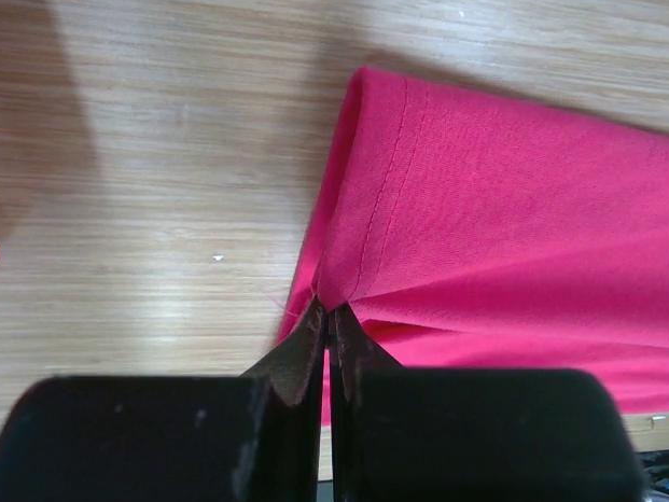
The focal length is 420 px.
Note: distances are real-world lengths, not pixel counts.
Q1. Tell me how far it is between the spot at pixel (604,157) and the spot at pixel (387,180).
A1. 83 mm.

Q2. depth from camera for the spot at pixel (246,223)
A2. 163 mm.

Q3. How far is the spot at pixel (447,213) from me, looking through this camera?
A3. 157 mm.

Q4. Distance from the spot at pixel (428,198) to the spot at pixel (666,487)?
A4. 620 mm.

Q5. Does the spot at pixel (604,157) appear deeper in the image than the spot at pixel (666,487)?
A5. No.

